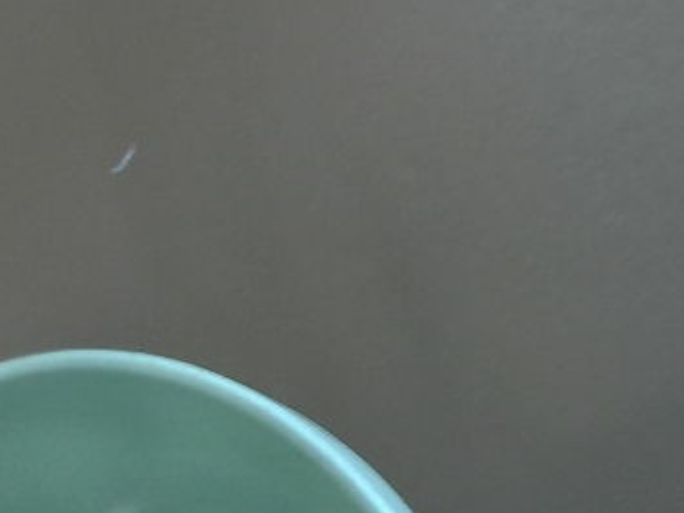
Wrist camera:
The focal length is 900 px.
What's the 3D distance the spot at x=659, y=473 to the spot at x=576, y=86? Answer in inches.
4
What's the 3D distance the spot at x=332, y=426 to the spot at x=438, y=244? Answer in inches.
2
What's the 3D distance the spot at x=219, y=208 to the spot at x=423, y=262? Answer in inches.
3
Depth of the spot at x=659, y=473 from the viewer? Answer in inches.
8
